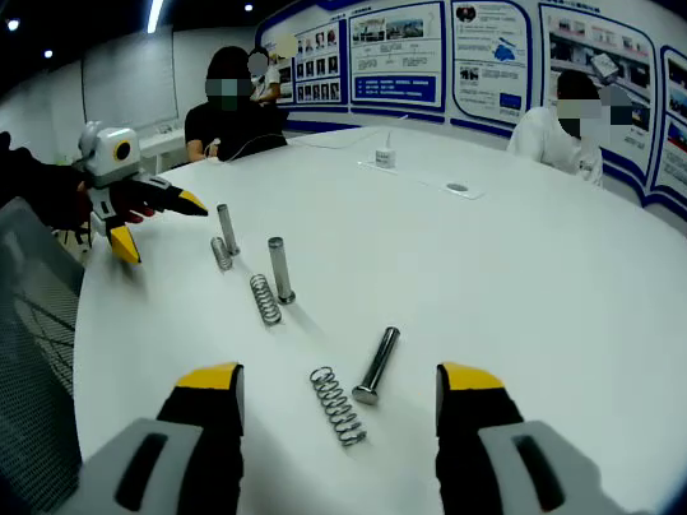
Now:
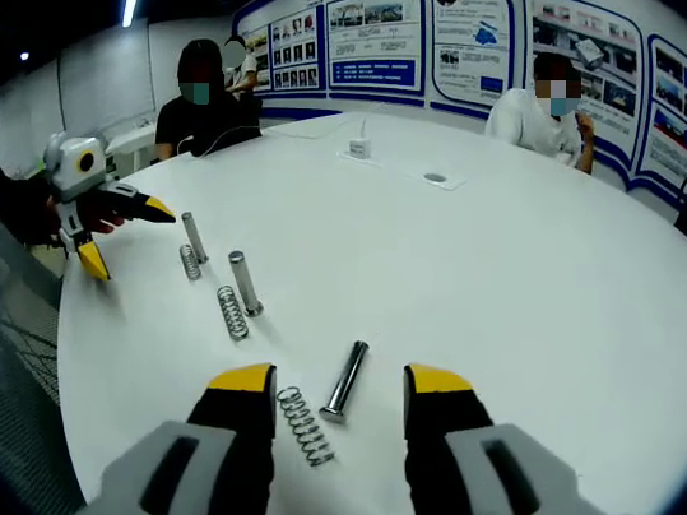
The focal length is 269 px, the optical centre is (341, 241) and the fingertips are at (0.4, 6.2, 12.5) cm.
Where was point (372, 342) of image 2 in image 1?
[400, 328]
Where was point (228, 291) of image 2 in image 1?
[261, 279]
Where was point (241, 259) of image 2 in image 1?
[280, 245]
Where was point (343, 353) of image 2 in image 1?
[374, 338]
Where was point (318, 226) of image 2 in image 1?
[347, 226]
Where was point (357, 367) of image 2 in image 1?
[389, 351]
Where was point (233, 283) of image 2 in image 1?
[269, 270]
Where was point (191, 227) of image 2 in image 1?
[226, 219]
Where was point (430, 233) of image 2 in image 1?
[453, 237]
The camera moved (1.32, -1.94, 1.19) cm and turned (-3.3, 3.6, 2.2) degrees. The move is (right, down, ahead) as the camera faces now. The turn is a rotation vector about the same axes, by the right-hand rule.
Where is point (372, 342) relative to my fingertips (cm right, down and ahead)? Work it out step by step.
Match in image 1: (400, 328)
Lens distortion: small
Corrected for the turn = (400, 328) rotated by (3.3, -3.6, -2.2) degrees = (385, 308)
Parallax in y = 308 - 342 = -34 px
Pixels from centre = 308 - 241 = 67 px
Depth = (focal length * move down - pixels from centre * move ahead) / parallax = (269 * (-1.94) - 67 * 1.19) / (-34) = (-521.86 - 79.73) / (-34) = -601.59 / (-34) = 17.7 cm
Right of the camera ~ 2.1 cm
Down from the camera ~ 7.0 cm
From the fingertips = (right, down, depth) - fingertips = (2.1, 7.0, 17.7) - (0.4, 6.2, 12.5) = (1.7, 0.8, 5.2) cm
If I closed now, would that point be between the fingertips? no
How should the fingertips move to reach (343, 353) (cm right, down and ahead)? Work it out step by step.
Match in image 1: (374, 338)
Lens distortion: small
Corrected for the turn = (374, 338) rotated by (3.3, -3.6, -2.2) degrees = (360, 319)
Parallax in y = 319 - 353 = -34 px
Pixels from centre = 319 - 241 = 78 px
Depth = (focal length * move down - pixels from centre * move ahead) / parallax = (269 * (-1.94) - 78 * 1.19) / (-34) = (-521.86 - 92.82) / (-34) = -614.68 / (-34) = 18.1 cm
Right of the camera ~ 0.2 cm
Down from the camera ~ 8.1 cm
From the fingertips = (right, down, depth) - fingertips = (0.2, 8.1, 18.1) - (0.4, 6.2, 12.5) = (-0.2, 1.9, 5.6) cm
If I closed now, would that point be between the fingertips? no
